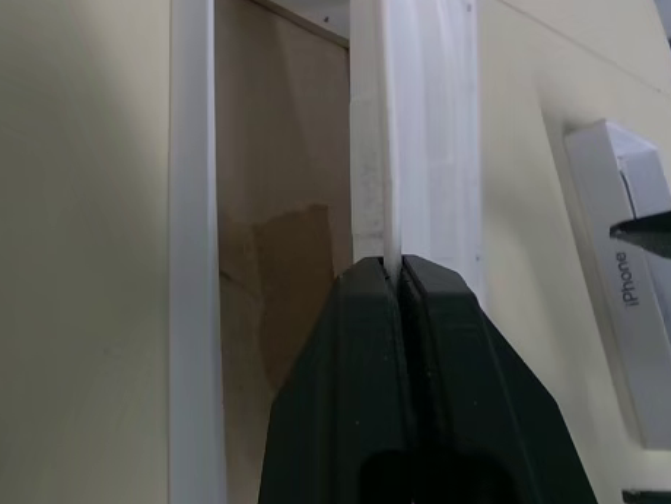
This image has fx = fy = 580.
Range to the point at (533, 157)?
approximately 12.6 inches

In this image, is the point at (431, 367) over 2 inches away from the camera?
yes

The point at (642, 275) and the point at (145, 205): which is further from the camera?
the point at (642, 275)

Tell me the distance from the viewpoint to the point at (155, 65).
approximately 6.2 inches

